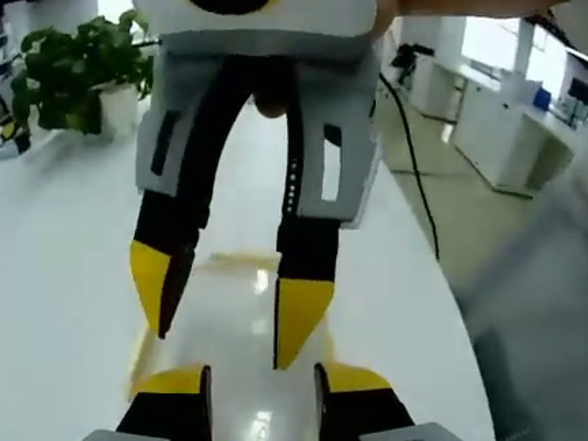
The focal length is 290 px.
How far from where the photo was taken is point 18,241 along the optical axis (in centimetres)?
26.9

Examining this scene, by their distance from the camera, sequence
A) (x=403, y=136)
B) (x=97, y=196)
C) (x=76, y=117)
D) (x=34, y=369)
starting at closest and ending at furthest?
(x=34, y=369) → (x=97, y=196) → (x=76, y=117) → (x=403, y=136)

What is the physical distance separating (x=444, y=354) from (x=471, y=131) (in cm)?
295.9

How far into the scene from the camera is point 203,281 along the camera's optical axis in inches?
10.64

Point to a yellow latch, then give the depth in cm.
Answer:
[241,262], 29.5 cm

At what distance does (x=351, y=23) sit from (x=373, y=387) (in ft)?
0.371

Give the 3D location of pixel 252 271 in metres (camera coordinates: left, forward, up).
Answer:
(0.042, 0.287, -0.051)

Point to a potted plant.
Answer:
(80, 67)

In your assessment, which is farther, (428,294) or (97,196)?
(97,196)

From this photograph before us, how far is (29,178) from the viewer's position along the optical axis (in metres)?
0.386

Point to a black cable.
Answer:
[414, 165]

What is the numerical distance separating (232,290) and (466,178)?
8.570ft

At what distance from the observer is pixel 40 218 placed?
0.309 m

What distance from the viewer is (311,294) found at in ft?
0.356

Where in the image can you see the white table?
(12, 312)

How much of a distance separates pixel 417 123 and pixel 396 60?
4.458ft

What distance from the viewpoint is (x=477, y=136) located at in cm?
236.6

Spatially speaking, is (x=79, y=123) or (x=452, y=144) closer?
(x=79, y=123)

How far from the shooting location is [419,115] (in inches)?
132.47

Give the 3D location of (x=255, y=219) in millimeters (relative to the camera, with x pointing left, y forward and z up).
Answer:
(47, 347, 1)

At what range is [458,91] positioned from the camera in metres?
3.011
